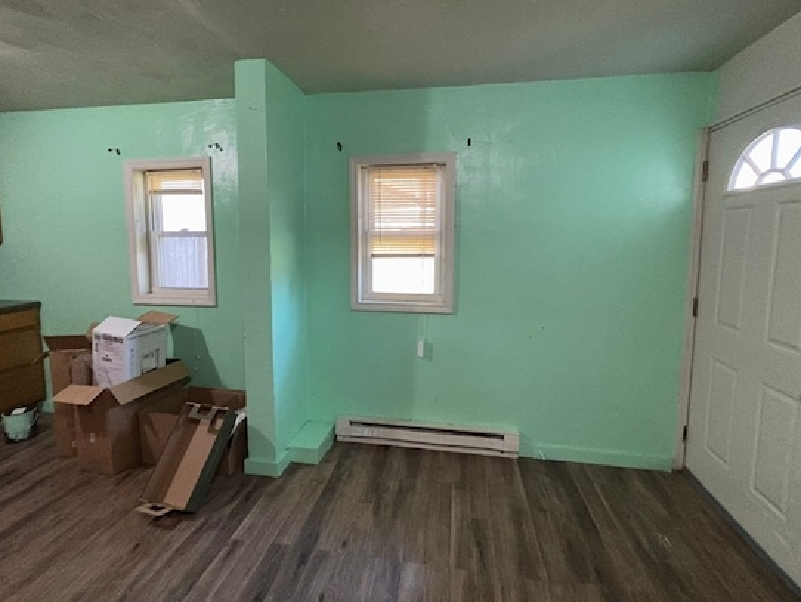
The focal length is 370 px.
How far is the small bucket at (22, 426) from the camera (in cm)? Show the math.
Endpoints: (1, 423), (37, 423)
True size: about 27.0 cm
Size in the image = 37 - 1 = 36 px
Distance from the camera = focal length * true size / size in the image = 370 * 27.0 / 36 = 277.5 cm
